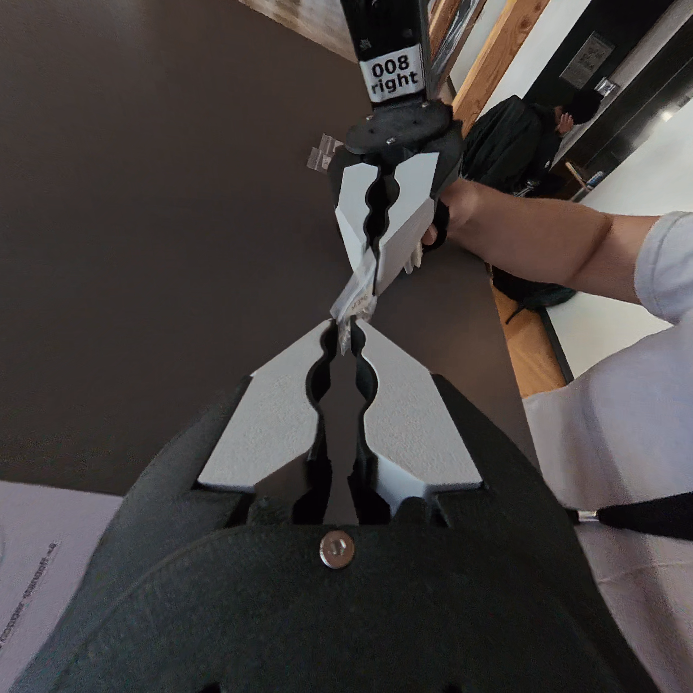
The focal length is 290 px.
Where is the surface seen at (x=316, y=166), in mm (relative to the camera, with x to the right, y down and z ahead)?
(-33, -199, 321)

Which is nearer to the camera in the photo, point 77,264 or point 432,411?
point 432,411

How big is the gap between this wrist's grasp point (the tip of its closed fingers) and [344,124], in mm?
388

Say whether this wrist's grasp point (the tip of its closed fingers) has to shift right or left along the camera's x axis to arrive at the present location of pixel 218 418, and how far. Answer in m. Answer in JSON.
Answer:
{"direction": "left", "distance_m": 0.035}

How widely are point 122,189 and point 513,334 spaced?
2.645 meters

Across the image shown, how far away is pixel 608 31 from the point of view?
3269 mm

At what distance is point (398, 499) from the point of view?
0.227 ft

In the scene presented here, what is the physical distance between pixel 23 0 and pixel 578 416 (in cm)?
66.7

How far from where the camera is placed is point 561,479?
0.241 metres

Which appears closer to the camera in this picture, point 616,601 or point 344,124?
point 616,601

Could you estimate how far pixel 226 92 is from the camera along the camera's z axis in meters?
0.337

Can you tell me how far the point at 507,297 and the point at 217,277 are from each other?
9.619ft

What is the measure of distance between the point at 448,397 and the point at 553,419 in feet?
0.852

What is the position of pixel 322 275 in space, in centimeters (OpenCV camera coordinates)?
(-1.9, -5.8, 23.8)

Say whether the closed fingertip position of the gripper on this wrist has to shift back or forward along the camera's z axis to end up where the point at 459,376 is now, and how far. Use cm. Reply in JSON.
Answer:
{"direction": "forward", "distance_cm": 8.2}

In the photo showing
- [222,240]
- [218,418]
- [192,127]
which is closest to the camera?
[218,418]

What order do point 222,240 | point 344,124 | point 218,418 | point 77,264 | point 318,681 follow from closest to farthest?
point 318,681 < point 218,418 < point 77,264 < point 222,240 < point 344,124

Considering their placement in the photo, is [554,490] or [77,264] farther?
[554,490]

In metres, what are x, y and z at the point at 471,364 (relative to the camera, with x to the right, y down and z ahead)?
(0.106, 0.015, 0.247)

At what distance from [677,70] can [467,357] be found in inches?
238.32

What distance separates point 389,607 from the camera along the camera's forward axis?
4.3 cm

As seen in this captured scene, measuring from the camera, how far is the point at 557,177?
2484 millimetres

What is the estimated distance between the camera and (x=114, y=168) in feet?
0.718

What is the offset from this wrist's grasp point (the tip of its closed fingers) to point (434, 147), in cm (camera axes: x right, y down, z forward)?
(5.7, -11.3, 3.3)

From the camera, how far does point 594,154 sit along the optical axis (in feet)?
13.996

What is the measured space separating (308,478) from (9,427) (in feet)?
0.472

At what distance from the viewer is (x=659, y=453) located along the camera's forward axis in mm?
205
